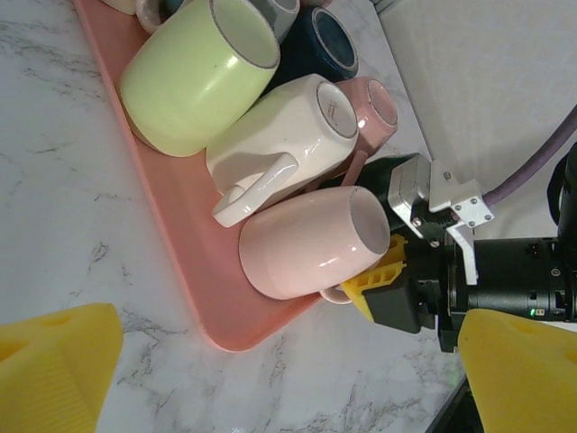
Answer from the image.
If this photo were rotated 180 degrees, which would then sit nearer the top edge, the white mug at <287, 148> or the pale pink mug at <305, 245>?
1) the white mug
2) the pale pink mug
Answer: 2
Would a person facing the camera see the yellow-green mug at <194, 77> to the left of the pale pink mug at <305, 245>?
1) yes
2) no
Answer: 2
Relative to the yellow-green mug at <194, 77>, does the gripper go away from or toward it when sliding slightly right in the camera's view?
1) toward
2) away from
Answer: 2
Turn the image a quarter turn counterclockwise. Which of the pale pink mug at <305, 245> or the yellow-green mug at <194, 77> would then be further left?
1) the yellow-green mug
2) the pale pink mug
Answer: 1
